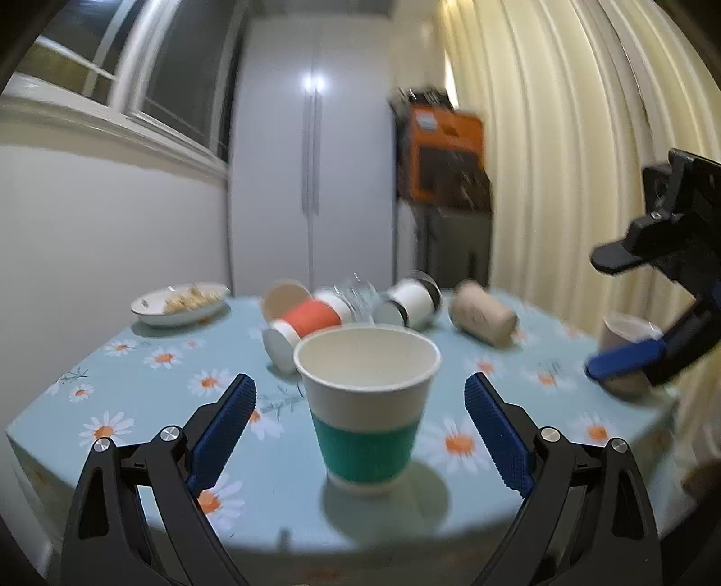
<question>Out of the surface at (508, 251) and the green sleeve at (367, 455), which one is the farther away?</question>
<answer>surface at (508, 251)</answer>
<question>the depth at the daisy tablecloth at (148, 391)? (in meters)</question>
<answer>0.217</answer>
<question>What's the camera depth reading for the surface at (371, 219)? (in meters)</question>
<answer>1.620</answer>
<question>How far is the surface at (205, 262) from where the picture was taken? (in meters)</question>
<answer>1.256</answer>
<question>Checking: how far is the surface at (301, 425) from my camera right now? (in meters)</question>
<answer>0.205</answer>
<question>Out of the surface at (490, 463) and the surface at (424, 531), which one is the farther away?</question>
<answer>surface at (490, 463)</answer>
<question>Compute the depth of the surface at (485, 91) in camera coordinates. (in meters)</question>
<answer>1.094</answer>
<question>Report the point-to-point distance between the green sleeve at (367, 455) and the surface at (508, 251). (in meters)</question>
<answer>1.278</answer>
